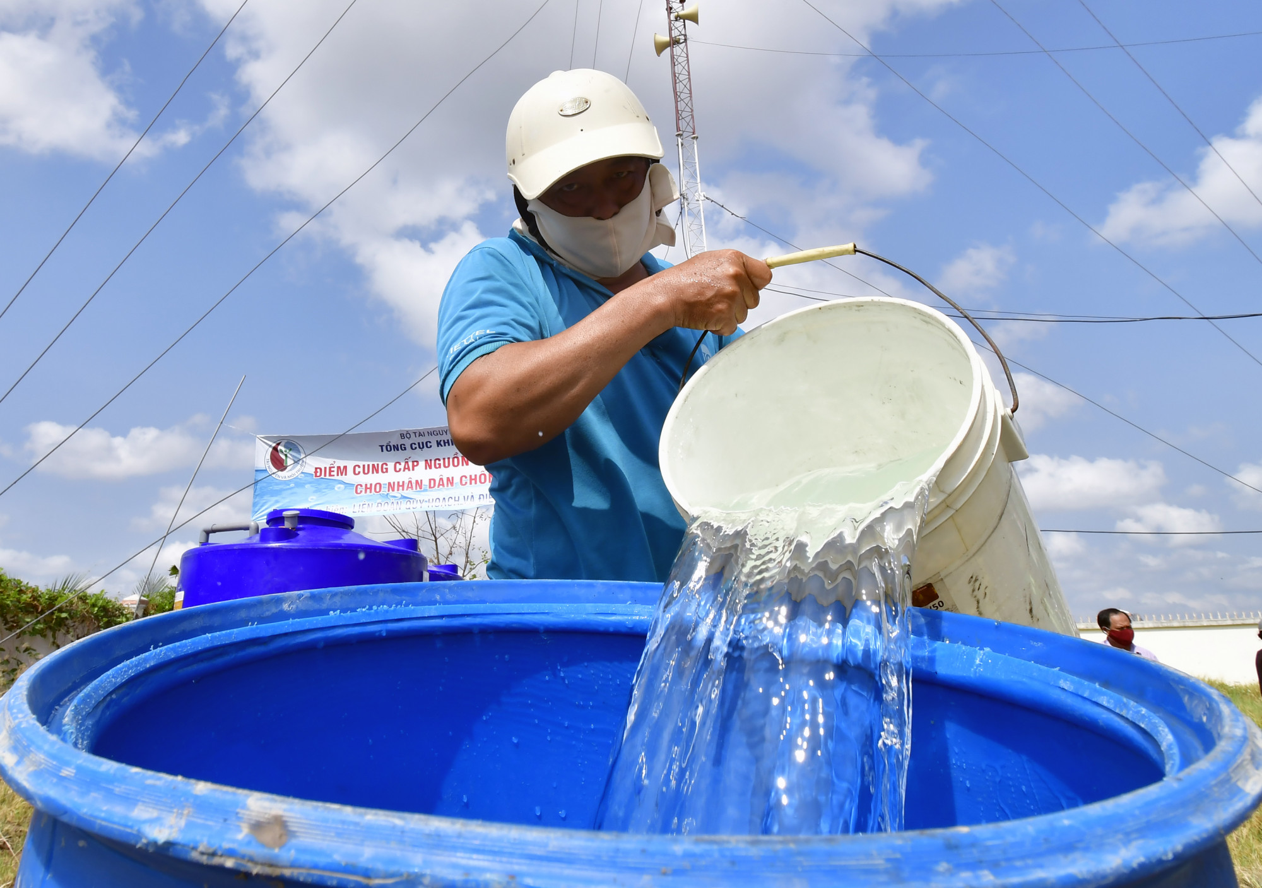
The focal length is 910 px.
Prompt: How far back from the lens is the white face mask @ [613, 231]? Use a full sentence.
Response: In camera coordinates, the white face mask @ [613, 231] has a depth of 1.3 m.

